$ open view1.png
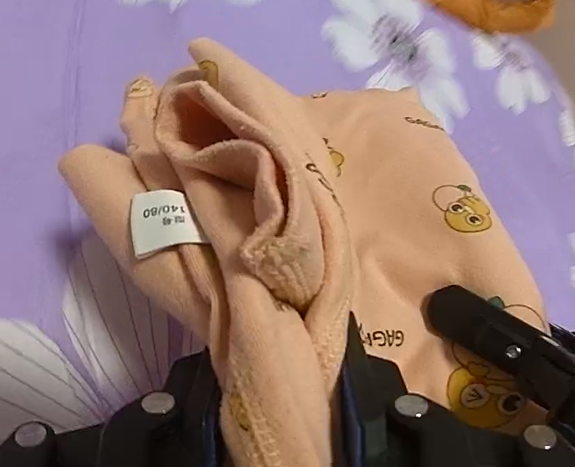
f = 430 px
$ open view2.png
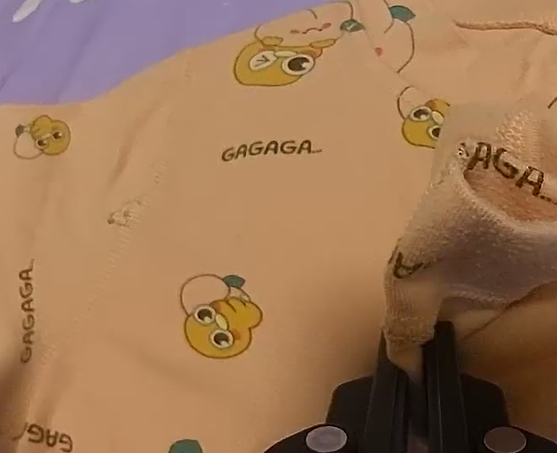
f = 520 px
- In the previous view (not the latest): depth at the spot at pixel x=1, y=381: 5in.
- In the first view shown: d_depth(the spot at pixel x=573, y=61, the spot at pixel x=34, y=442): 42in.
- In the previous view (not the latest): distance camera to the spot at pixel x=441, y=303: 6in.
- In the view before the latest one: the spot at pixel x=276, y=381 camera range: 3in.
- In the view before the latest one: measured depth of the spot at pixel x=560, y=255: 18in.
